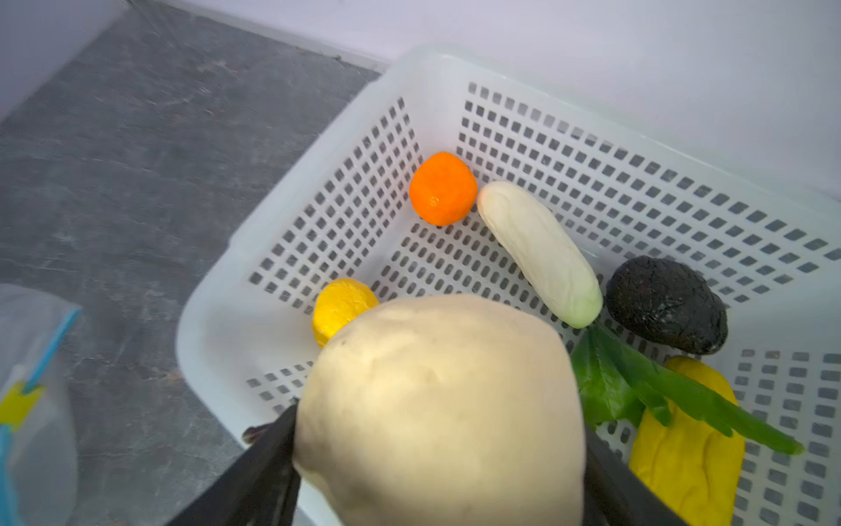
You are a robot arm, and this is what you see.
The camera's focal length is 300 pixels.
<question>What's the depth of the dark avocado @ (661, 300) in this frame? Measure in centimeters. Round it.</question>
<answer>19 centimeters</answer>
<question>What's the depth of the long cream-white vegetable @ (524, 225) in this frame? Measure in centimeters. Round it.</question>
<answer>22 centimeters</answer>
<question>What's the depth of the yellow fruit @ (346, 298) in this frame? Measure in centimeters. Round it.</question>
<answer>21 centimeters</answer>
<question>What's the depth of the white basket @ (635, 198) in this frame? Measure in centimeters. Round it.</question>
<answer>21 centimeters</answer>
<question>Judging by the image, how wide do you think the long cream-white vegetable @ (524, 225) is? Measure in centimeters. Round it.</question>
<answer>4 centimeters</answer>
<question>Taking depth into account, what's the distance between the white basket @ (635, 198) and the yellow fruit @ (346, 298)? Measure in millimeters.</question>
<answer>217 millimeters</answer>
